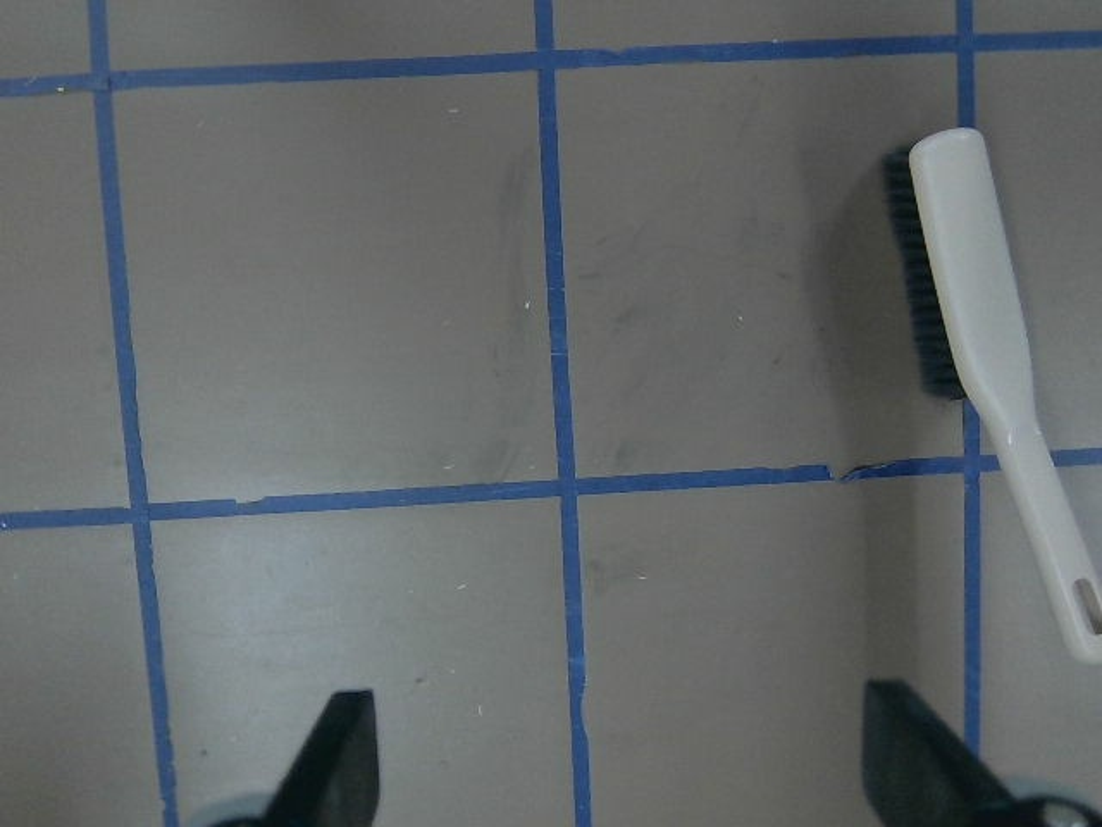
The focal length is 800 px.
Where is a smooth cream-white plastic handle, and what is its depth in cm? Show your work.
Pixel: (951, 167)
Edges: (938, 133), (1075, 656)
Span in pixels = √((1075 − 938)² + (656 − 133)²) = 541 px
Actual span ≈ 27.0 cm
Distance from the camera = focal length × actual span ÷ span in pixels = 800 × 27.0 ÷ 541 = 39.9 cm
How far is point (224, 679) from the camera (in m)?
0.47
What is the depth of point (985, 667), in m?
0.48
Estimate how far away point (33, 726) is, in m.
0.47
